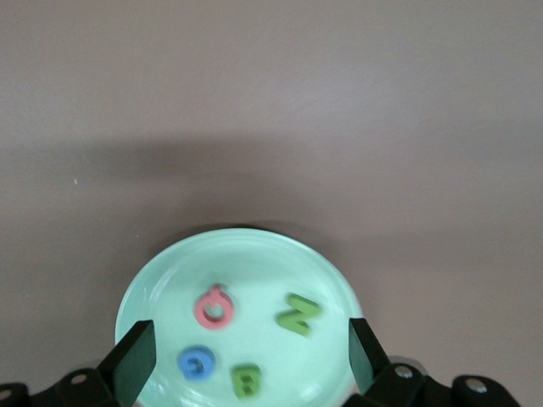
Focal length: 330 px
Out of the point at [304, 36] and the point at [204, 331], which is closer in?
the point at [304, 36]
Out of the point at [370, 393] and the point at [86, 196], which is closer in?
the point at [370, 393]
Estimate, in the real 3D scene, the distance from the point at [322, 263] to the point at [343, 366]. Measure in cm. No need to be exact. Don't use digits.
ten centimetres
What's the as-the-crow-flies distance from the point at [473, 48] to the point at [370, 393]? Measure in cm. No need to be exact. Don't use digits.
twenty-six centimetres
